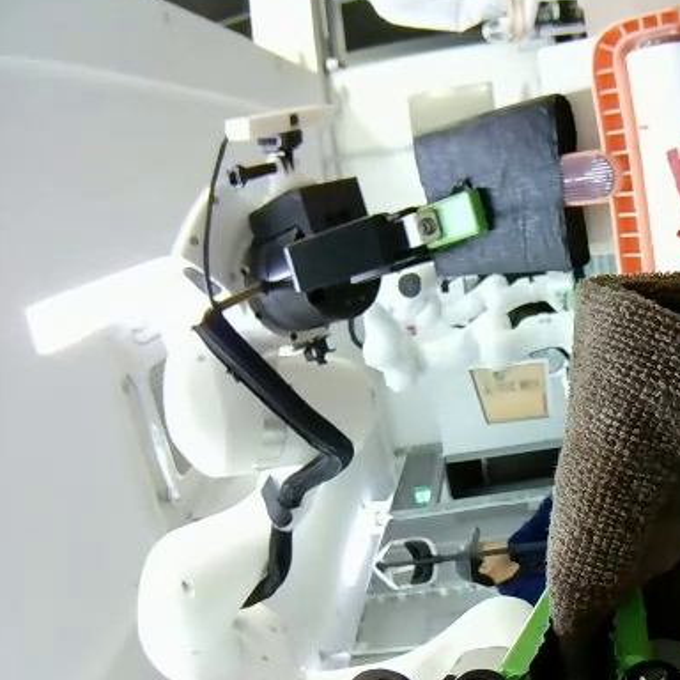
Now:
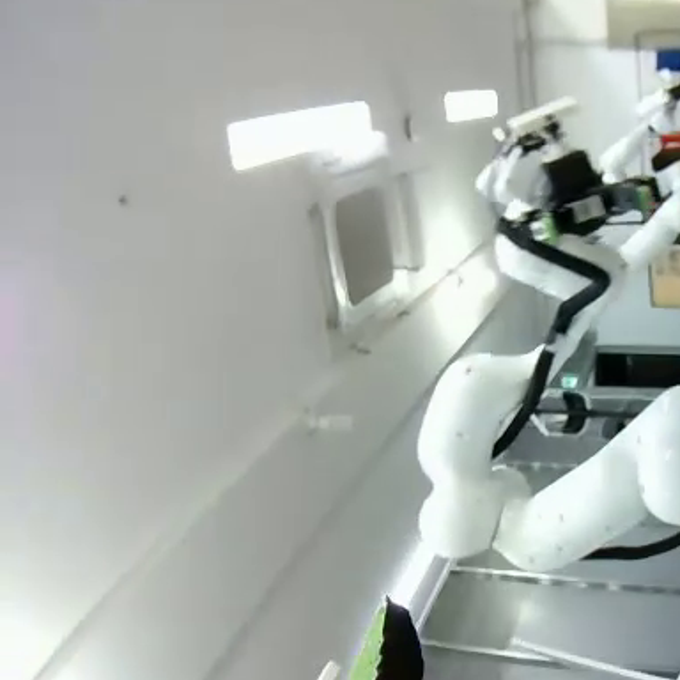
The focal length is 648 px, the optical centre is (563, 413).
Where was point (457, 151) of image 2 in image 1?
hidden
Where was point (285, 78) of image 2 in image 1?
[81, 244]
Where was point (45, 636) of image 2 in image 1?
out of view
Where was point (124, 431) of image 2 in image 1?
out of view
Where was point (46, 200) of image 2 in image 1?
out of view
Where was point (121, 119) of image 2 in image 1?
out of view
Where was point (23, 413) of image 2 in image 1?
out of view
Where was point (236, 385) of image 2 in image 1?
[77, 584]
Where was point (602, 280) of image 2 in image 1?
moved
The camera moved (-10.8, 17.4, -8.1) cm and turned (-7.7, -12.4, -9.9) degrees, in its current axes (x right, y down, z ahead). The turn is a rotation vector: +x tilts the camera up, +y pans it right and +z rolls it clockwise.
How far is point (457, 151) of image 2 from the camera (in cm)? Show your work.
In image 1: hidden, so can't triangulate
Estimated depth ≈ 390.2 cm
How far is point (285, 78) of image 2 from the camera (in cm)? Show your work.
In image 1: (81, 244)
Lens distortion: too large to triangulate
Estimated depth ≈ 220.5 cm
